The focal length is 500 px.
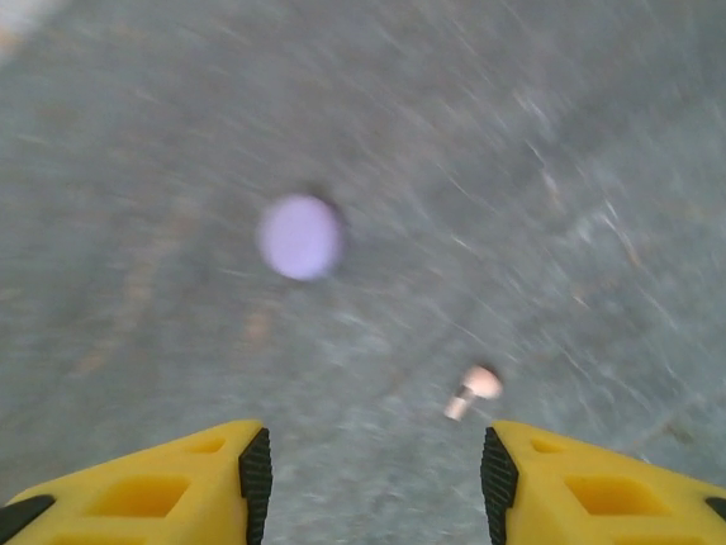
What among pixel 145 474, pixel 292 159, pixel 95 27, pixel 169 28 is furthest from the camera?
pixel 95 27

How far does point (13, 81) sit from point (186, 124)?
22.8 cm

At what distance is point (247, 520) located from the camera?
8.3 cm

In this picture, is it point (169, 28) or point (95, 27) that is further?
point (95, 27)

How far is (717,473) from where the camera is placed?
0.211m

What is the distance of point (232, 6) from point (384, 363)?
26.3 cm

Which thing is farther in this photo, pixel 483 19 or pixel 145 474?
pixel 483 19

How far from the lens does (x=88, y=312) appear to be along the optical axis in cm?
39.5

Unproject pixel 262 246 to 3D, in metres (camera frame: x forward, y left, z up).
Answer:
(0.321, 0.064, 0.017)

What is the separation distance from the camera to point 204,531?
0.209ft

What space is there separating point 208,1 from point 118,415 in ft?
1.016

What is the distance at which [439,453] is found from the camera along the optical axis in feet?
0.872

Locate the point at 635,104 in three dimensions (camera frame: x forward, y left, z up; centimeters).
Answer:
(22.7, -12.9, 7.9)

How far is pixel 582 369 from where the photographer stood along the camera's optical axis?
235 millimetres

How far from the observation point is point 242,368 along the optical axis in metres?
0.325

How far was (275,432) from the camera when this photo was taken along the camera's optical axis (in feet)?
1.026

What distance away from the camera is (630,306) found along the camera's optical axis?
0.227m

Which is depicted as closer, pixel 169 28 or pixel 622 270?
pixel 622 270

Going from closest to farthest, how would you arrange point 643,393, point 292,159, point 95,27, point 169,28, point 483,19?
point 643,393 → point 483,19 → point 292,159 → point 169,28 → point 95,27

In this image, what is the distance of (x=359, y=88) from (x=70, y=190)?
269 millimetres

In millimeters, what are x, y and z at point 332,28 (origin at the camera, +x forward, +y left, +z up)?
(302, 19, 151)

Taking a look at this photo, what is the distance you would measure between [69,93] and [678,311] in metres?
0.467

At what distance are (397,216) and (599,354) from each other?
4.97 inches
